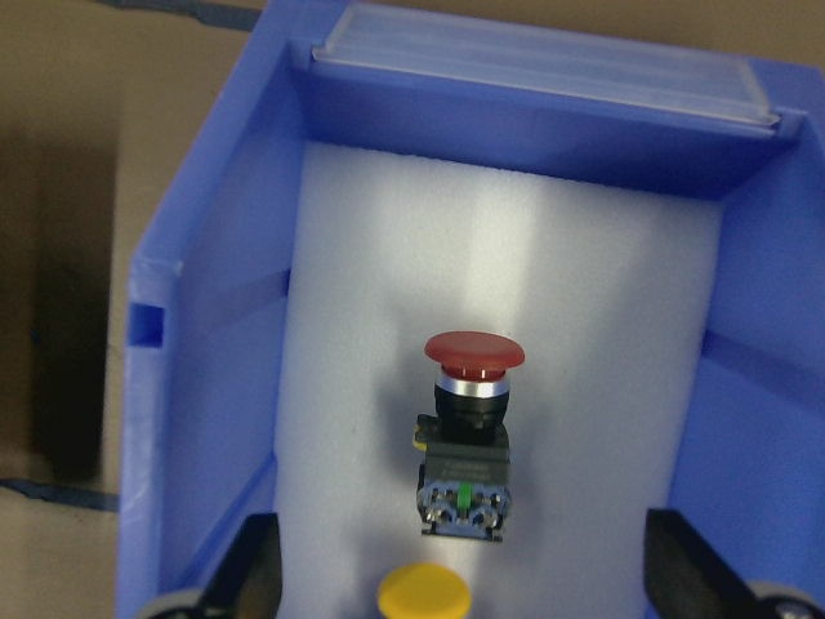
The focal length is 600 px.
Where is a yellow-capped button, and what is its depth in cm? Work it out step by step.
Pixel: (419, 589)
Edge pixels: (378, 591), (468, 591)
Span in pixels = 468 - 378 = 90 px
Actual span: about 3.8 cm
Depth = focal length * actual span / span in pixels = 600 * 3.8 / 90 = 25.3 cm
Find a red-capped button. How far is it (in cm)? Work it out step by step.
Pixel: (471, 355)
Edge pixels: (429, 356), (524, 356)
Span in pixels = 524 - 429 = 95 px
Actual span: about 3.6 cm
Depth = focal length * actual span / span in pixels = 600 * 3.6 / 95 = 22.7 cm
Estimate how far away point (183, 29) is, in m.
0.269
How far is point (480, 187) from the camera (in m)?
0.246
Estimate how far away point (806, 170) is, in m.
0.199
